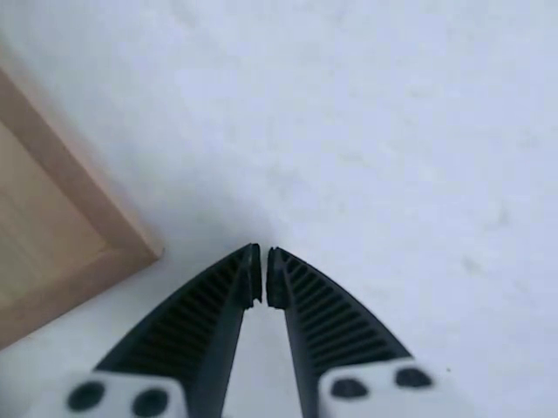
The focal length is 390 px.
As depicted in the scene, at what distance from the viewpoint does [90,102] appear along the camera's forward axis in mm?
115

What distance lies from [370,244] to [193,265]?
6.0 cm

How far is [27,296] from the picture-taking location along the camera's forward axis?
13.2 centimetres

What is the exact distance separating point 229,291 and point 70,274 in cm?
6.0

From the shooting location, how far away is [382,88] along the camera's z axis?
0.113 meters

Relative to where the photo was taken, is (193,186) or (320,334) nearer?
(320,334)

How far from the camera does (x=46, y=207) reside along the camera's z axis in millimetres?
121

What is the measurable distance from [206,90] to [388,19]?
54mm

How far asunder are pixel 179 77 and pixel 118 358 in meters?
0.074

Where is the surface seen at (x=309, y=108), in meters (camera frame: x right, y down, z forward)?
(0.006, -0.029, 0.112)

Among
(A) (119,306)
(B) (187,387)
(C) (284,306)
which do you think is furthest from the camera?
(A) (119,306)

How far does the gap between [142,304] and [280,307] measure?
0.175 ft

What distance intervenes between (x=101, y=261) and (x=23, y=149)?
0.040 m

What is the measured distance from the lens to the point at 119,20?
106mm

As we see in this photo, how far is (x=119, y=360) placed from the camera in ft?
0.270

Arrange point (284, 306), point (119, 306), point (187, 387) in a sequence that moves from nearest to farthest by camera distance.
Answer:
point (187, 387), point (284, 306), point (119, 306)

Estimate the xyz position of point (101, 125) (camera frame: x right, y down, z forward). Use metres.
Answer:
(-0.055, -0.025, 0.117)

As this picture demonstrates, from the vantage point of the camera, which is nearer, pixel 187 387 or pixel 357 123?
pixel 187 387

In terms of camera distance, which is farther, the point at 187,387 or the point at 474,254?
the point at 474,254

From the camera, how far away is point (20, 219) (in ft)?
0.401

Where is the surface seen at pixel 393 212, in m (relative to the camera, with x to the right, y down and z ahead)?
(0.034, 0.001, 0.128)

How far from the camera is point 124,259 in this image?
0.418 ft

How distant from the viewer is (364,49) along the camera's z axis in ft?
0.359
